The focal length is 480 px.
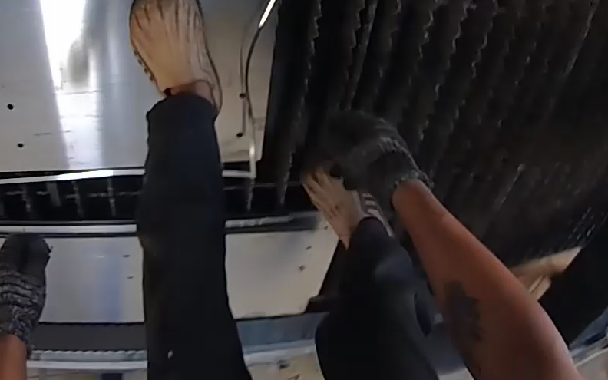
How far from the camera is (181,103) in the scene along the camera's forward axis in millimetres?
722

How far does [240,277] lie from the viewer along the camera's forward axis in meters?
1.35

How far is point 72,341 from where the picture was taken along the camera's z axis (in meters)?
1.53

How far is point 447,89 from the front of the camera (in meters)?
1.04

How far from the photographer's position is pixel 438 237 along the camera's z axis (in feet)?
1.43

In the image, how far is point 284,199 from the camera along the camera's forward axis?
1.16 meters

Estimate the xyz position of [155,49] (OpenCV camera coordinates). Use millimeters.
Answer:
(-234, -220, 700)

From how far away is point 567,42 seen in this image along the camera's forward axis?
1072mm

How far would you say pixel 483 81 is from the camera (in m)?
1.06

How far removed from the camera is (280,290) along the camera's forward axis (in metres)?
1.38

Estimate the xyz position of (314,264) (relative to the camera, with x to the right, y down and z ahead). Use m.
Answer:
(0.032, 0.206, 1.302)
